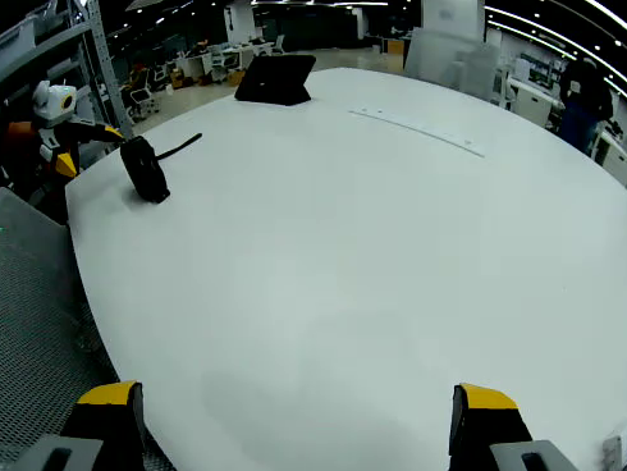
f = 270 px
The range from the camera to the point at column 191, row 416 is 14.7 centimeters.
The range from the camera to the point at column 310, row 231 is 27.4 centimeters.
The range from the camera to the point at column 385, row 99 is 58.0 centimeters.
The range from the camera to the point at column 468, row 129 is 46.5 centimeters.
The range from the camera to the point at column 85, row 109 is 93.1 centimeters.
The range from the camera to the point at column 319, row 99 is 59.0 centimeters.
